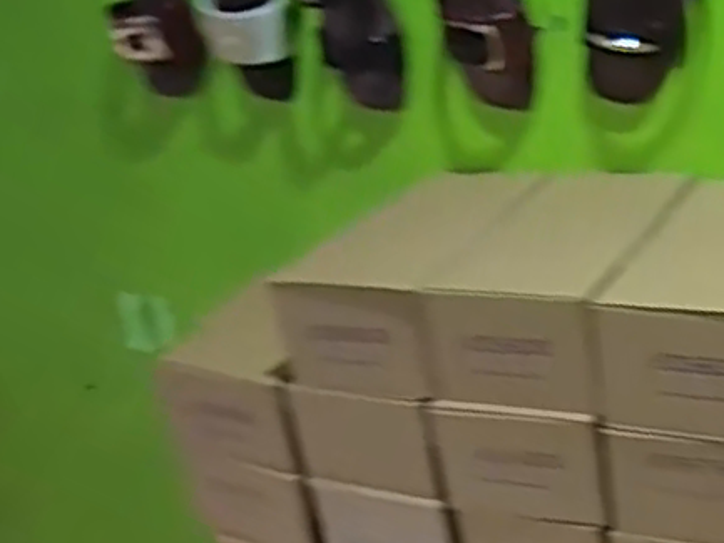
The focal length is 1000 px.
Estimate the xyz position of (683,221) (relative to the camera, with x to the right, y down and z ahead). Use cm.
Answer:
(26.7, -4.2, 80.0)

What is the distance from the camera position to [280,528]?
96.1 cm

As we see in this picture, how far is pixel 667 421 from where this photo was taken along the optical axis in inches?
27.21

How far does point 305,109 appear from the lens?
1.122 m

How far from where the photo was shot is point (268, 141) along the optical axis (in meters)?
1.170

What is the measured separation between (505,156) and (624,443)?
0.378 meters

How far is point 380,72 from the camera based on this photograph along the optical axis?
1.034m

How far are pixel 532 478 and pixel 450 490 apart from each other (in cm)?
7.9

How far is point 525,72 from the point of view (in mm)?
934

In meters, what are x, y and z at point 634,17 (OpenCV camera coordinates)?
(0.237, -0.218, 0.856)

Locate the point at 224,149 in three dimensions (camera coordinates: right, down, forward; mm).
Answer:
(-146, -134, 1197)

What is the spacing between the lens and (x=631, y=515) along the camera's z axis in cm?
74.2

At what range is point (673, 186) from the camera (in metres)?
0.889

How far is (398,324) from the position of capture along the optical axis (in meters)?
0.788

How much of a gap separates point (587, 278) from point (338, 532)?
0.368m
